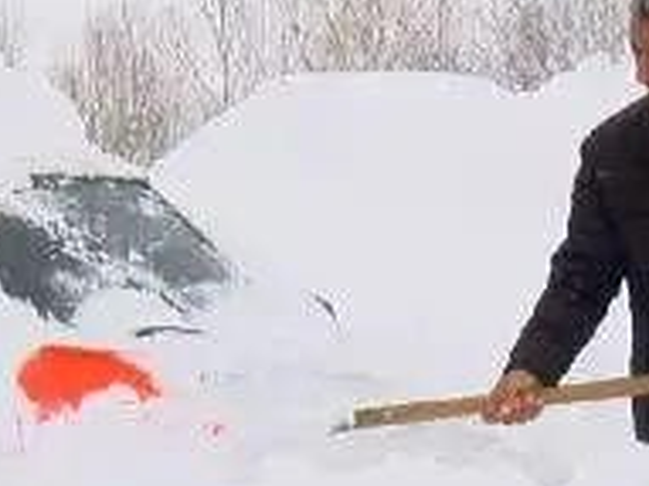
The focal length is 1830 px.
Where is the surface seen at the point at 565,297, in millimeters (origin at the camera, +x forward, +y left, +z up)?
(4323, -564, -129)

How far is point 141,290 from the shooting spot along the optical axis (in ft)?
16.5

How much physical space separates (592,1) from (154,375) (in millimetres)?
32244

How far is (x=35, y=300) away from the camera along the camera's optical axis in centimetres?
478

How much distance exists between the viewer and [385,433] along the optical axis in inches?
167

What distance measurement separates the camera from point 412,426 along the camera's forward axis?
4.29 m

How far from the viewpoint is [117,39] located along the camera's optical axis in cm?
3706

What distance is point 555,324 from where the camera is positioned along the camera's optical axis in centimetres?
428

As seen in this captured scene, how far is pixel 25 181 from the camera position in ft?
17.3

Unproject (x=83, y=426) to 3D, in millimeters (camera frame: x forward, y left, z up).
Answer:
(4101, 545, -414)

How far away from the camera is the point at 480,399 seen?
3.99 m

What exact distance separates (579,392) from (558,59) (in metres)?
33.3

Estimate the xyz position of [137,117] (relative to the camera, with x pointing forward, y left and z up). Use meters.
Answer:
(35.99, 3.67, 2.46)

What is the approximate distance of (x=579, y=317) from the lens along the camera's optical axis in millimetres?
4306
